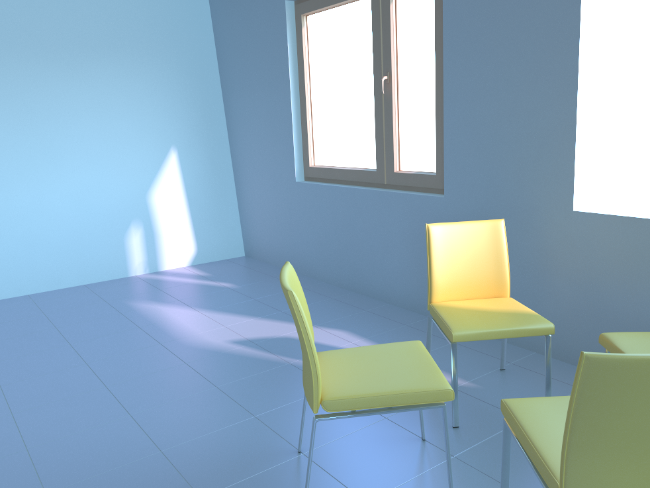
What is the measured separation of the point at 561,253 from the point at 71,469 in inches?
85.3

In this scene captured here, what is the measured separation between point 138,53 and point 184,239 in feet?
5.00

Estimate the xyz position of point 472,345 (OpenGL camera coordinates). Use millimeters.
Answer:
(750, -513, -2969)

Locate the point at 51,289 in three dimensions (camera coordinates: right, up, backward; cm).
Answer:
(-204, -34, -441)

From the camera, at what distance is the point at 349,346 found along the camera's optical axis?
304cm

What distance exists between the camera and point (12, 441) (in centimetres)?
227

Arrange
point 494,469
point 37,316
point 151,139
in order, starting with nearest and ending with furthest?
1. point 494,469
2. point 37,316
3. point 151,139

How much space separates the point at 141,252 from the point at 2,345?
154cm

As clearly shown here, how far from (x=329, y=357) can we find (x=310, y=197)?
93.5 inches

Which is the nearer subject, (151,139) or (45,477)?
(45,477)

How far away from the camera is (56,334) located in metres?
3.45

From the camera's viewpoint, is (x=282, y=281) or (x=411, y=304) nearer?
(x=282, y=281)

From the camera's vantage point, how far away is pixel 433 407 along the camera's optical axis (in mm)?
1703

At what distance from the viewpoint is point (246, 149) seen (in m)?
4.89

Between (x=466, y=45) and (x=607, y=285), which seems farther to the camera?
(x=466, y=45)

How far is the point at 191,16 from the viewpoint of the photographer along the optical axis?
4.92m

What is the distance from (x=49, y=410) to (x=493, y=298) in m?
1.95

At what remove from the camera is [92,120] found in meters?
4.48

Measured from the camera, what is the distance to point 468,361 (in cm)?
278

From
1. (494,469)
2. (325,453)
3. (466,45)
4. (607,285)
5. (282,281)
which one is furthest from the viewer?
(466,45)

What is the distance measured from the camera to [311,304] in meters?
3.76

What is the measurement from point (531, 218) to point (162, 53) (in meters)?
3.38

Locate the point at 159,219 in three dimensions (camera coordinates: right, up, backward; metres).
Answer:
(-1.35, 0.20, -4.78)
